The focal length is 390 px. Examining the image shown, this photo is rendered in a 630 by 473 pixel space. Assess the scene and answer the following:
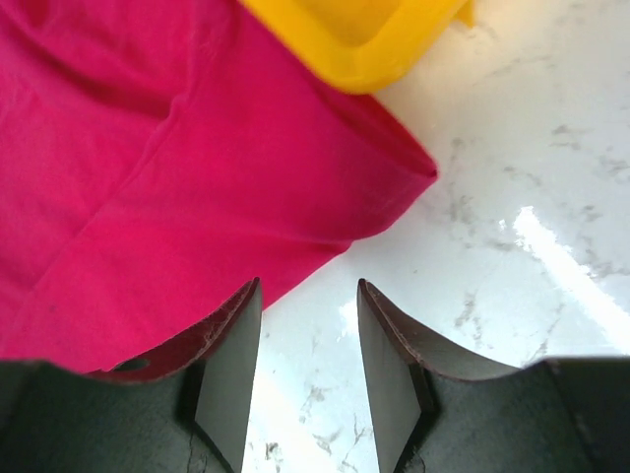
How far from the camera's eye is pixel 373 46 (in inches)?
4.63

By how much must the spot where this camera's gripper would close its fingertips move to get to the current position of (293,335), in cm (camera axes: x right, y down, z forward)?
(-0.9, 3.2, 6.0)

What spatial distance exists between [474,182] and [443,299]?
0.054 m

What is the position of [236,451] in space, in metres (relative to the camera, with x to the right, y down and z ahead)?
(-0.020, 0.056, 0.100)

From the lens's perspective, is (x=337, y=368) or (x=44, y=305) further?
(x=44, y=305)

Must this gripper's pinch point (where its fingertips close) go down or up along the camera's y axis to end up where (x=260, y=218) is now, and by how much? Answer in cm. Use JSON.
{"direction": "up", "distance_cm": 3.1}

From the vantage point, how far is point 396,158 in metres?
0.159

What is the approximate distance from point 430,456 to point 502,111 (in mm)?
144

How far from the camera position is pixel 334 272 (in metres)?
0.196

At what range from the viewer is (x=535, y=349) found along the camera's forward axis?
165 mm

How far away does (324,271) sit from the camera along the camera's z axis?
0.198 metres

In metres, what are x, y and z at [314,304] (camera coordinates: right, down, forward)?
(0.001, 0.035, 0.202)

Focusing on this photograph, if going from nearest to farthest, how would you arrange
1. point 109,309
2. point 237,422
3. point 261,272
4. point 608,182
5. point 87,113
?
point 237,422
point 608,182
point 261,272
point 87,113
point 109,309

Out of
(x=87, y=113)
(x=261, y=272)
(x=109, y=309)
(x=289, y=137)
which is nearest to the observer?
(x=289, y=137)

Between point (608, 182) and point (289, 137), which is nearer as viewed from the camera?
point (608, 182)

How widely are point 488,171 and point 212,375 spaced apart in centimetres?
14.1

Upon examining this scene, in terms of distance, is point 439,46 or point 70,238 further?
point 70,238

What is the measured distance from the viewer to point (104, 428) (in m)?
0.044

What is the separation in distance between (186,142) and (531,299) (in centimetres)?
18.7

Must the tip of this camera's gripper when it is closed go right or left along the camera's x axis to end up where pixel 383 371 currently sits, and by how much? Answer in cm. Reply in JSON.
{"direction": "right", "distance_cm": 1.9}

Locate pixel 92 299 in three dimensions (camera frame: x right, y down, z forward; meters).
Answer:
(-0.153, 0.043, 0.264)

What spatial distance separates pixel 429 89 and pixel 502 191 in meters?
0.055

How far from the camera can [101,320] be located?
0.263 meters

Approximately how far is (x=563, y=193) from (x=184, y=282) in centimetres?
20.0

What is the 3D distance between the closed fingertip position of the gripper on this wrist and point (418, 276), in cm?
6.0

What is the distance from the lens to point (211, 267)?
0.223m

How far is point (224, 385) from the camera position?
87 millimetres
